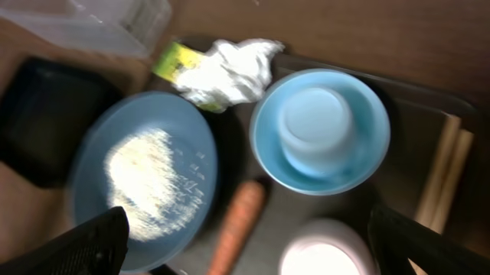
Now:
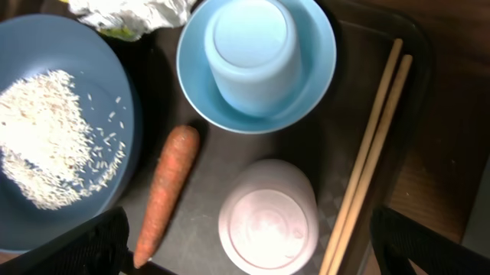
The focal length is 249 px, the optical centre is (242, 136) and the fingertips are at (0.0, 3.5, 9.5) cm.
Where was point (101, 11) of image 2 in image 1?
[200, 92]
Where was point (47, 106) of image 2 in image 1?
[150, 158]
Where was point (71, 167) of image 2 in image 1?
[160, 208]
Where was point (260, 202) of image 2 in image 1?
[316, 254]
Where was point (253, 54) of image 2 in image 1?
[316, 131]
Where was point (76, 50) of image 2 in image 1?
[177, 117]
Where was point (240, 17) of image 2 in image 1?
[306, 104]
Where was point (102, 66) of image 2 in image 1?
[195, 130]
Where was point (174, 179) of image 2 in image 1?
[242, 227]
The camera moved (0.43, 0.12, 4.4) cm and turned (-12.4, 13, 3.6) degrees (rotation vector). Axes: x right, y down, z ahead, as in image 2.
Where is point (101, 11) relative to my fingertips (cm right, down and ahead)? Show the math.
Match in image 1: (200, 92)
Lens distortion: small
With the camera's turn undone = (200, 92) rotated by (12.4, -13, -3.6) degrees = (128, 33)
Disparity in x = 128 − 101 = 27 px
Pixels from centre = 128 − 242 = -114 px
Depth = (focal length × move right − pixels from centre × move ahead) ÷ disparity = (249 × 0.43 − (-114) × 4.4) ÷ 27 = (107.07 − (-501.6)) ÷ 27 = 608.67 ÷ 27 = 22.5 cm
Right of the camera ≈ -12.9 cm
Down from the camera ≈ -11.4 cm
From the fingertips = (right, down, depth) − fingertips = (-12.9, -11.4, 22.5) − (0.0, 3.5, 9.5) = (-12.9, -14.9, 13.0) cm
Between the fingers? no
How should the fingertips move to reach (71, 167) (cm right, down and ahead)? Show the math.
Match in image 1: (160, 208)
Lens distortion: small
With the camera's turn undone = (160, 208) rotated by (12.4, -13, -3.6) degrees = (100, 164)
Disparity in x = 100 − 71 = 29 px
Pixels from centre = 100 − 242 = -142 px
Depth = (focal length × move right − pixels from centre × move ahead) ÷ disparity = (249 × 0.43 − (-142) × 4.4) ÷ 29 = (107.07 − (-624.8)) ÷ 29 = 731.87 ÷ 29 = 25.2 cm
Right of the camera ≈ -17.5 cm
Down from the camera ≈ 3.2 cm
From the fingertips = (right, down, depth) − fingertips = (-17.5, 3.2, 25.2) − (0.0, 3.5, 9.5) = (-17.5, -0.3, 15.7) cm
Between the fingers? no
